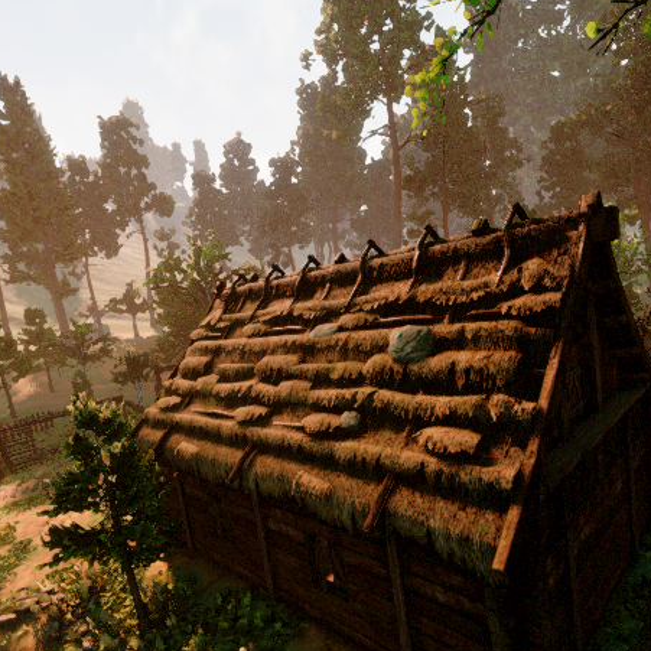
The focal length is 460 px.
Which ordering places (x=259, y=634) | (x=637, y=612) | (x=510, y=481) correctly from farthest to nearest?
(x=259, y=634) → (x=637, y=612) → (x=510, y=481)

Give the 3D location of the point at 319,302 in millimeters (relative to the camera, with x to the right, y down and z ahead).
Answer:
(-168, -569, 12235)

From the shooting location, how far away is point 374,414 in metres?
8.81

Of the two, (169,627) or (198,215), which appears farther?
(198,215)

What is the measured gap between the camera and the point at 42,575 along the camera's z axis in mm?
14530

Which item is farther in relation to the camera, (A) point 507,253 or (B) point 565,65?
(B) point 565,65

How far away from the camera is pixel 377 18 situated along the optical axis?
196ft

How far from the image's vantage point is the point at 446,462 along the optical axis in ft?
23.1

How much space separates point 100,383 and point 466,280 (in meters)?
50.1

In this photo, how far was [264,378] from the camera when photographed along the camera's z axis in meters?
12.0

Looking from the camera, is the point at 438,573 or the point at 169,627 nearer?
the point at 438,573

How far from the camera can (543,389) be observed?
7088mm

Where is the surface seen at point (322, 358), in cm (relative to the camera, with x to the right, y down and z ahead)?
(-8, 82, 1088)

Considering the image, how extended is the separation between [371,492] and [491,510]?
2.06 meters

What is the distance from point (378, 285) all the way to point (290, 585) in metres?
7.34

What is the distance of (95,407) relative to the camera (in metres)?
10.7

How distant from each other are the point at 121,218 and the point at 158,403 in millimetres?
58807

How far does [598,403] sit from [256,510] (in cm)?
792

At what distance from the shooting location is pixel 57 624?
12051 millimetres

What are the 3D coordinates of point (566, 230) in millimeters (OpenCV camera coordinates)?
(4364, -1695, 8684)

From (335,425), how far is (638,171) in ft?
194

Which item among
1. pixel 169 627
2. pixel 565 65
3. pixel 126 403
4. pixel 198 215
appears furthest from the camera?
pixel 565 65

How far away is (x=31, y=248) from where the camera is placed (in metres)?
62.9
